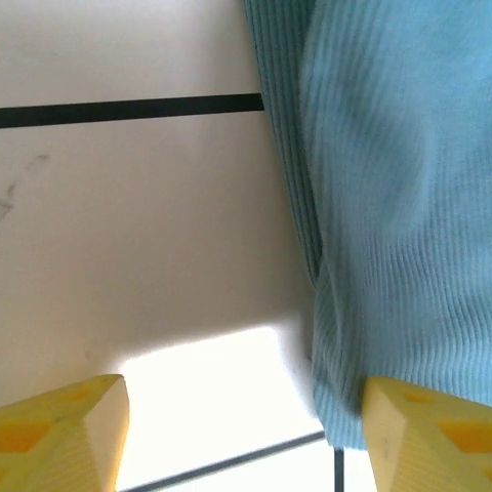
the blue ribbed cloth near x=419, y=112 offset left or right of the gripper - Right by 4 cm
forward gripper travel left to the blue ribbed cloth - 4 cm
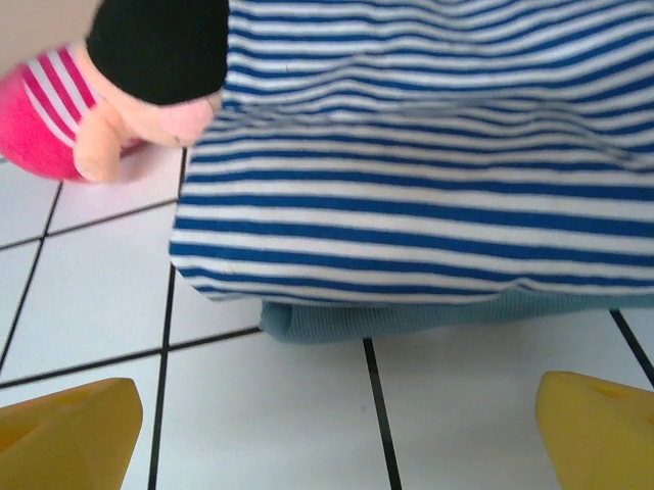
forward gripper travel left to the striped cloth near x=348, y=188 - 7 cm
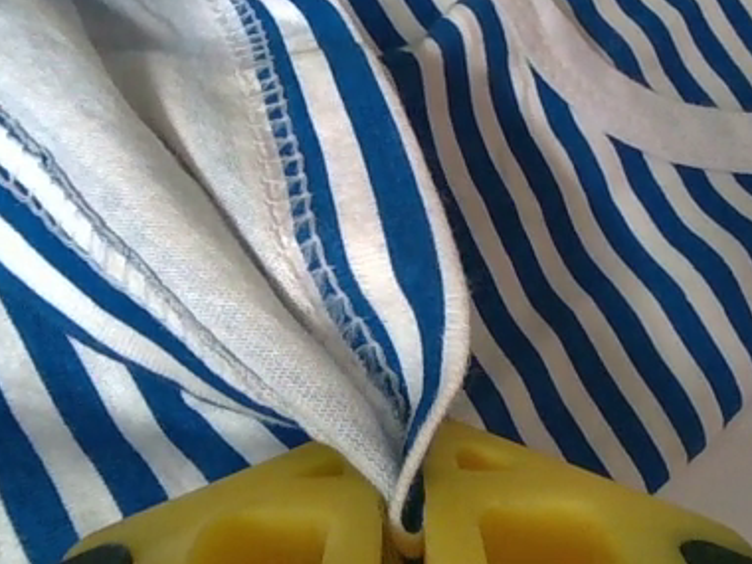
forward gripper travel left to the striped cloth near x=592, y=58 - 7 cm
